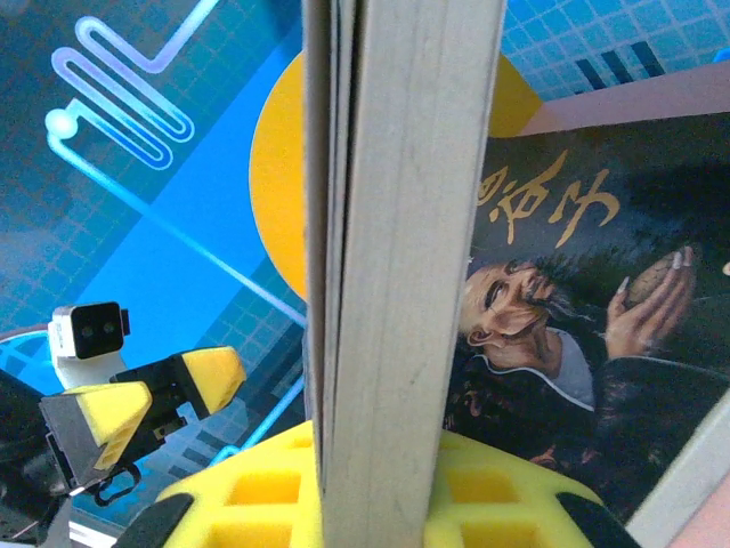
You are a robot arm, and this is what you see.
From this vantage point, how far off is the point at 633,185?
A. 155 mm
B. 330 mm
A.
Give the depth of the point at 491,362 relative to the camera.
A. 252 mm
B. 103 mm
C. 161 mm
C.
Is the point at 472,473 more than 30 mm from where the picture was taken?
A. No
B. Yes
B.
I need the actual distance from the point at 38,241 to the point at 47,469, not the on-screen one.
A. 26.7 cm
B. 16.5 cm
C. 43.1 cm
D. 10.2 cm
C.
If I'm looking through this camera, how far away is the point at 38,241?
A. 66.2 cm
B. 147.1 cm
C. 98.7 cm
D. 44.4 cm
A.
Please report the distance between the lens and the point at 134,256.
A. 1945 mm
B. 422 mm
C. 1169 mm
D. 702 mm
D.
